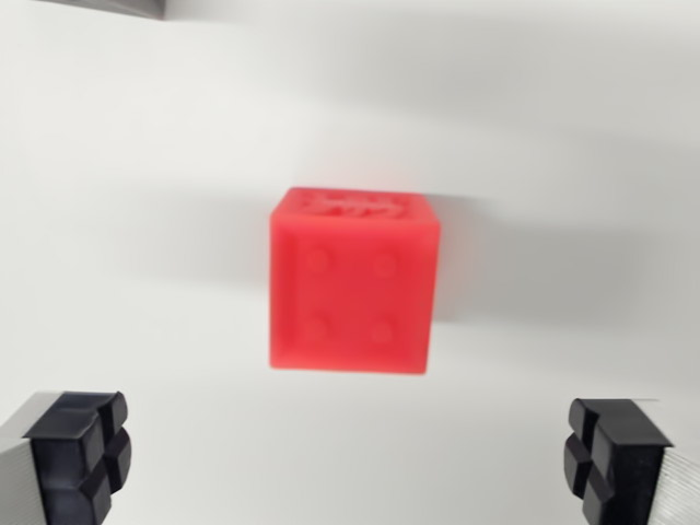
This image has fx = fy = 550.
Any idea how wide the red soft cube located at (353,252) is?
5.3 centimetres

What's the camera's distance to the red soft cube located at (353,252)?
17.6 centimetres

